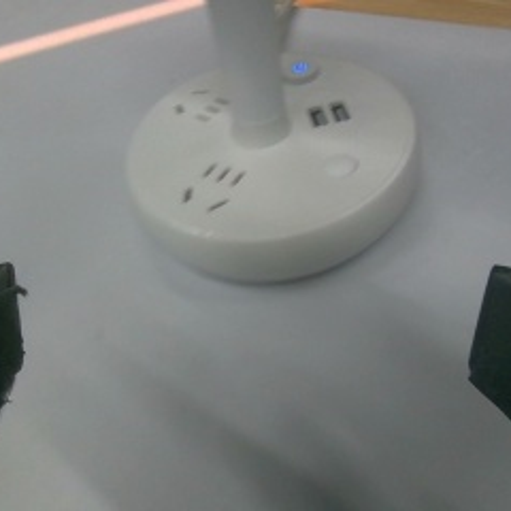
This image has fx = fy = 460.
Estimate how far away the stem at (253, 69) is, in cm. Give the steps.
Real size ≈ 1.9 cm
Opposite edges: (225, 75), (279, 64)
Size in the image = √((279 − 225)² + (75 − 64)²) = 55 px
Distance = focal length × real size ÷ size in the image = 460 × 1.9 ÷ 55 = 15.9 cm
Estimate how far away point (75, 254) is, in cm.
20.8
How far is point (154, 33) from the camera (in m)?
0.33
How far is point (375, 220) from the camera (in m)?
0.16
